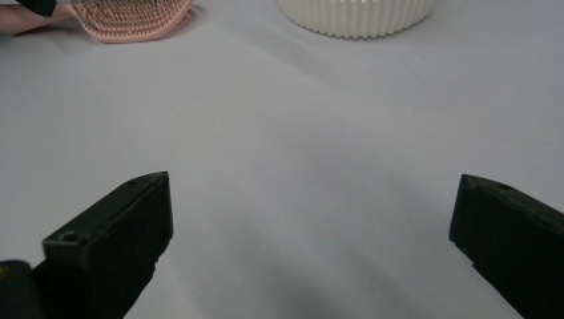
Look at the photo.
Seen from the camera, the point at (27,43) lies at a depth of 0.319m.
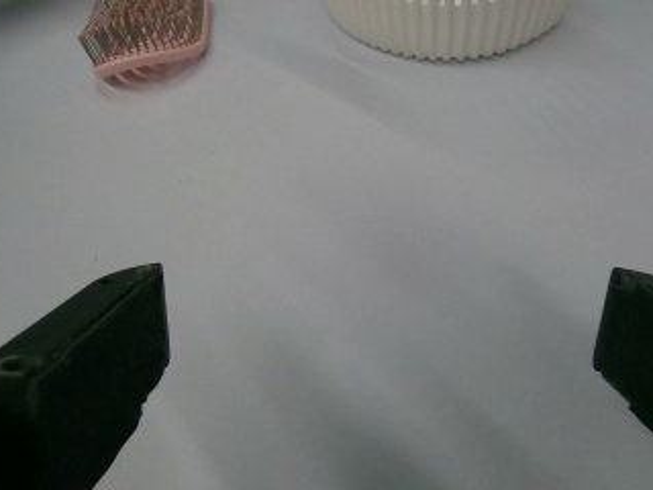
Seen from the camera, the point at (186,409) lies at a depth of 0.145m.
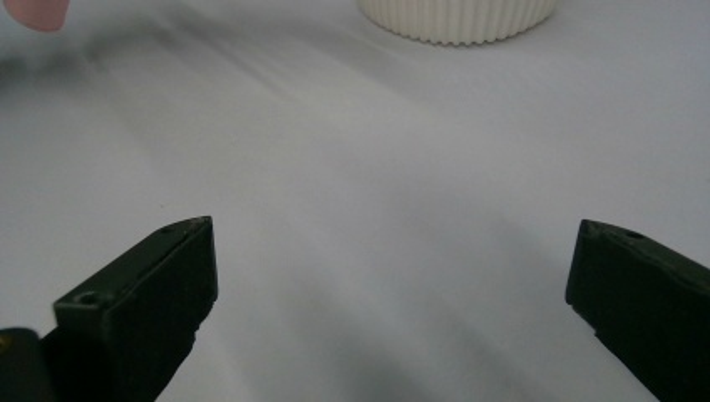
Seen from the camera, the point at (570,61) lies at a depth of 0.208m.
